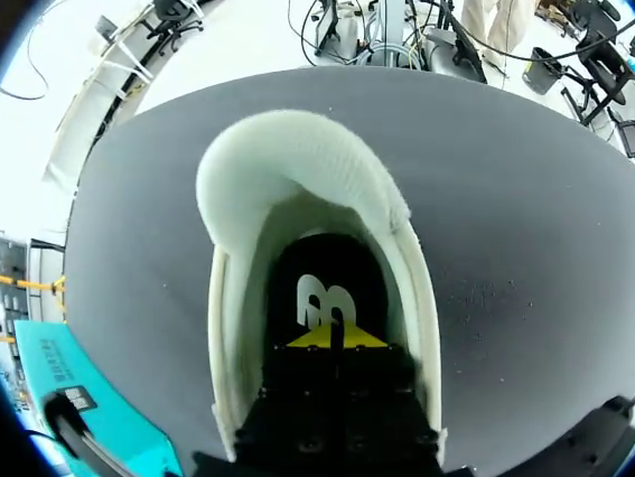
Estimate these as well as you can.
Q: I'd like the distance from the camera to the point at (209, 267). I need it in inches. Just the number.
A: 6.6
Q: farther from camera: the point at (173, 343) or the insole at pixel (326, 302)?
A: point at (173, 343)
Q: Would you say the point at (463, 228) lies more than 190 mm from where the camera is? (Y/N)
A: N
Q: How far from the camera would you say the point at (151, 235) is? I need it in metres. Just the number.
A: 0.191
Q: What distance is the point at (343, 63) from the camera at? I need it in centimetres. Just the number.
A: 69.4
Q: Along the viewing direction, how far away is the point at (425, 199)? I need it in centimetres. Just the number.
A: 14.3
